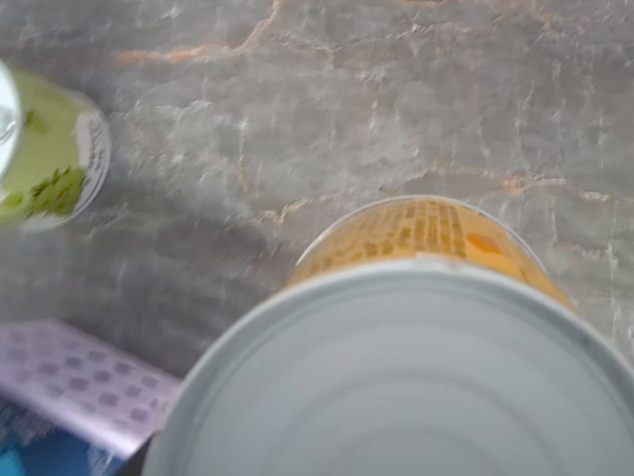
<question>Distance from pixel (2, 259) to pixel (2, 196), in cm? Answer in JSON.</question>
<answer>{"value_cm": 7.2}</answer>
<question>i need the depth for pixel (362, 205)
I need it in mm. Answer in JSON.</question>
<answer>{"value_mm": 264}</answer>
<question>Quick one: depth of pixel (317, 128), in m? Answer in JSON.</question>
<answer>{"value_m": 0.271}</answer>
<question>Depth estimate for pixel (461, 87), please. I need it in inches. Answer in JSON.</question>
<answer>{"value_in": 9.9}</answer>
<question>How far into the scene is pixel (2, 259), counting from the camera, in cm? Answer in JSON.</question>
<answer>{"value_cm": 31.2}</answer>
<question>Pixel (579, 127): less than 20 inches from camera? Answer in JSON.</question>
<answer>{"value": true}</answer>
